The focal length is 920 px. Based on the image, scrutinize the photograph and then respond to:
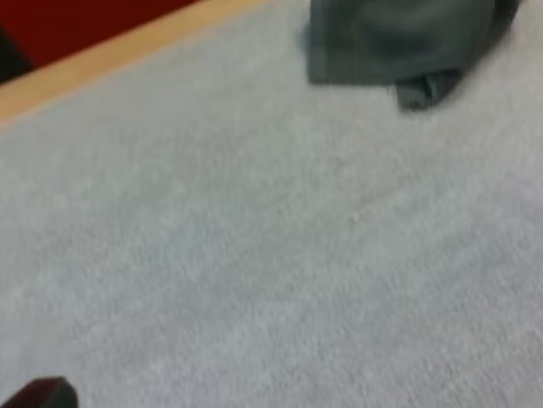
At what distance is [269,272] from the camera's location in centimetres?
56.3

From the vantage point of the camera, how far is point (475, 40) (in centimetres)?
63.6

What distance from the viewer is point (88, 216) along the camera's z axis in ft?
1.95

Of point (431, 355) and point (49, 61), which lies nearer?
point (431, 355)

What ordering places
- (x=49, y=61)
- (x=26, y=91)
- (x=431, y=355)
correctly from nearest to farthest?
(x=431, y=355), (x=26, y=91), (x=49, y=61)

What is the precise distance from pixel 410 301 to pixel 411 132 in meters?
0.15

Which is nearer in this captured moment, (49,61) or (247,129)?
(247,129)

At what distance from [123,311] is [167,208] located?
0.08 metres

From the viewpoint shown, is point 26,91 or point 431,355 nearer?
point 431,355

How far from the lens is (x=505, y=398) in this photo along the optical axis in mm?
501

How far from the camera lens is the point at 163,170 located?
62.2 cm

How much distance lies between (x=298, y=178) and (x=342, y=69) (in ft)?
0.35

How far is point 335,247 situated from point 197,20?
25.6 cm

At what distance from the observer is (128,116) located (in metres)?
0.66

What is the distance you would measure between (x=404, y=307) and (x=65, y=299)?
20.0 cm

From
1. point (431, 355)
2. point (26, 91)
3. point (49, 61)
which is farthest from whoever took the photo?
point (49, 61)

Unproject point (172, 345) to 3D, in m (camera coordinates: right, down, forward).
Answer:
(-0.057, 0.081, 0.528)

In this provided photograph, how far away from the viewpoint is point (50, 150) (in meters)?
0.64

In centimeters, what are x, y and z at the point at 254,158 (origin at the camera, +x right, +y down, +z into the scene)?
(-1.2, -3.1, 62.9)

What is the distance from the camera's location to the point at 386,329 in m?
0.53

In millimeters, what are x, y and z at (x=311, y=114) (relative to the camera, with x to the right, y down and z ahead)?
(29, -64, 660)

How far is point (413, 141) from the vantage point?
63.9 centimetres

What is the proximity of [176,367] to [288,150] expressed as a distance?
0.18m
